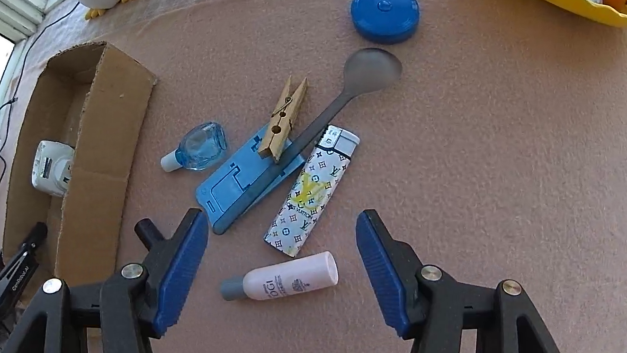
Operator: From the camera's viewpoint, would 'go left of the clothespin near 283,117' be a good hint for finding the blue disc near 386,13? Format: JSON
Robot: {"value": "no"}
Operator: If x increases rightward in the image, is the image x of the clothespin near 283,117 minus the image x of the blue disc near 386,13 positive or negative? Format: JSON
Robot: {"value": "negative"}
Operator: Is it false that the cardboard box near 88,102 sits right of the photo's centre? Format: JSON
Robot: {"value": "yes"}
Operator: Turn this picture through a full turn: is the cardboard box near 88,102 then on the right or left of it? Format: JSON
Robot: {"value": "left"}
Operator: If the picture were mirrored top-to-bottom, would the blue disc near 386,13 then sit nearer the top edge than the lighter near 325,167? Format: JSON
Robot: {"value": "no"}
